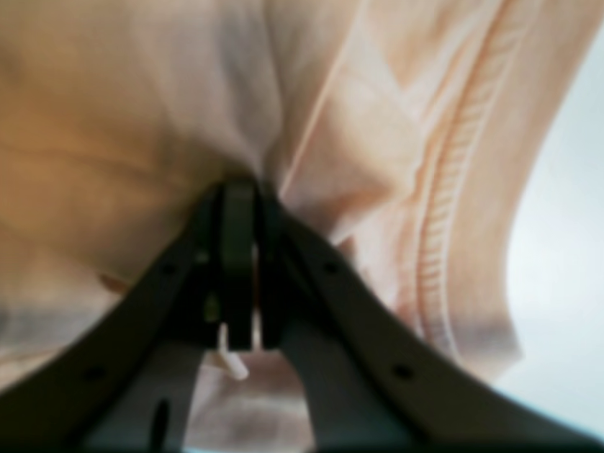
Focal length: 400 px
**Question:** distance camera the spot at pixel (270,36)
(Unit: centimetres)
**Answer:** about 8.1 cm

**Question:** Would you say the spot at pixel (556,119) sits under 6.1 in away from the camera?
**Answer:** yes

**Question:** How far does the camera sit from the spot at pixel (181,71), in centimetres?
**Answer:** about 8.4 cm

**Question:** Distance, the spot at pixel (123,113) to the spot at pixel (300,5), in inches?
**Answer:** about 1.8 in

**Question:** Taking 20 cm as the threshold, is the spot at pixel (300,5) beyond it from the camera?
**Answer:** no

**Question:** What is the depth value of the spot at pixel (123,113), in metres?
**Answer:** about 0.087 m

